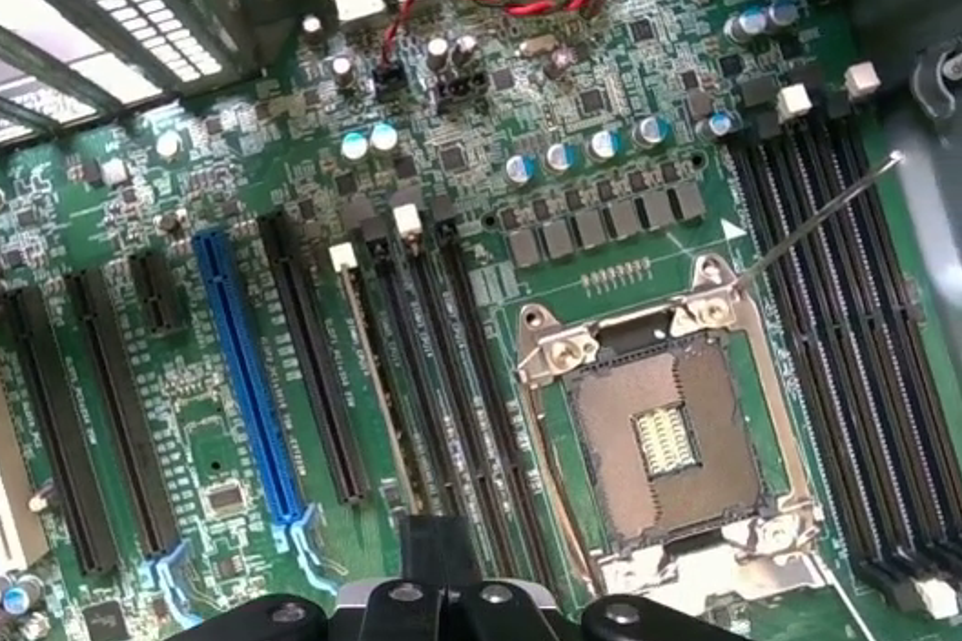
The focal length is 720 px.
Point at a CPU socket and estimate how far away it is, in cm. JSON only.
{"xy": [664, 447], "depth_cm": 22.0}
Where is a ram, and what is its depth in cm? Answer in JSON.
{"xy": [376, 374], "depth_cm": 21.7}
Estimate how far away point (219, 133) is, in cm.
22.4
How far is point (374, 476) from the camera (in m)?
0.222
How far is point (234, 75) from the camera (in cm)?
21.8
